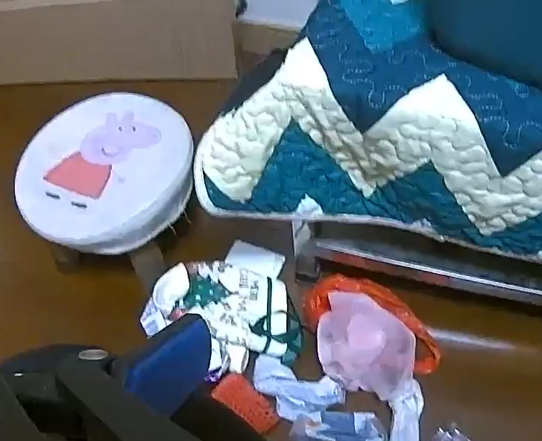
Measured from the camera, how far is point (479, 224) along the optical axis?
0.57 m

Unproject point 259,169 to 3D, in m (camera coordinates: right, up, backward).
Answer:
(-0.012, 0.054, -0.596)

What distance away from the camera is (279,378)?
725mm

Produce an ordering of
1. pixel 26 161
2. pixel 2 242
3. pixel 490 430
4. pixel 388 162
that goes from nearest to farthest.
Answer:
pixel 388 162 < pixel 490 430 < pixel 26 161 < pixel 2 242

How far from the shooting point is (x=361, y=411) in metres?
0.69

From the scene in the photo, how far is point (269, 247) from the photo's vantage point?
2.914ft

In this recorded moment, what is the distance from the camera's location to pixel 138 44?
1.08m

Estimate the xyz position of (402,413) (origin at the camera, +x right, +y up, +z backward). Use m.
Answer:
(0.162, -0.251, -0.680)

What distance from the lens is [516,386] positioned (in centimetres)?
70.3

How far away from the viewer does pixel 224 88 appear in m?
1.12

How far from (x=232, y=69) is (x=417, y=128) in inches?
26.96

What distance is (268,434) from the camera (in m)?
0.70

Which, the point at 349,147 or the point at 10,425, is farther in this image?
the point at 349,147

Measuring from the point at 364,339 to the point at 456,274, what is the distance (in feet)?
0.48

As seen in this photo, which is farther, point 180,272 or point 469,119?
point 180,272

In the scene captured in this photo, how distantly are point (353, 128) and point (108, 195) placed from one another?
0.37 metres

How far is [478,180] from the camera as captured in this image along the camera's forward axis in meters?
0.52

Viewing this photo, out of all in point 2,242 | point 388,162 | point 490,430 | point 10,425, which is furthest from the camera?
point 2,242

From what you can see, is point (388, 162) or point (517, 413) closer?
point (388, 162)

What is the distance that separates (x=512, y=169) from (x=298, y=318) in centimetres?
38.9

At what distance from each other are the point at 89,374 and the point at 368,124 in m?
0.47

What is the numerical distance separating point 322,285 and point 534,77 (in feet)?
1.33

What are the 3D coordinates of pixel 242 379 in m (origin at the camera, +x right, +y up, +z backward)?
(-0.041, -0.201, -0.694)
